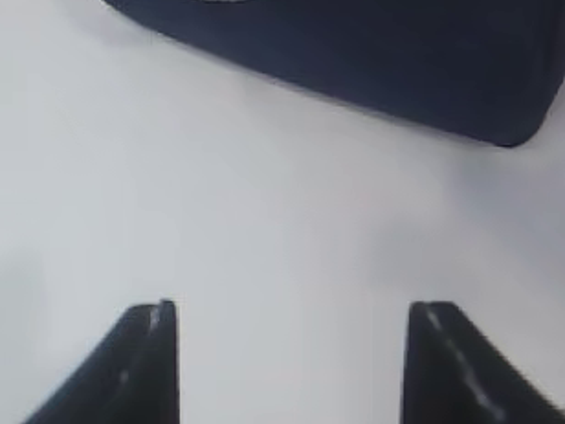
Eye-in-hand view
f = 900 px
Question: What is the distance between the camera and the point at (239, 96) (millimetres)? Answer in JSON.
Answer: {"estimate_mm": 389}

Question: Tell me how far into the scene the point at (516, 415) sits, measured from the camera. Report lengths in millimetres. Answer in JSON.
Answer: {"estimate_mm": 90}

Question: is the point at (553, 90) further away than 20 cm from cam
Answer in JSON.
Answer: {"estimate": true}

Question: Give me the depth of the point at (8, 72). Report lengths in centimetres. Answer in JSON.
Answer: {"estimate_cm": 39.1}

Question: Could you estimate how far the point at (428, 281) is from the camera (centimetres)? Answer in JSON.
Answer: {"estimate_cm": 35.1}

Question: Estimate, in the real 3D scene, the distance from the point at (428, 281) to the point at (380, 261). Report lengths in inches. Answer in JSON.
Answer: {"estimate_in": 0.8}

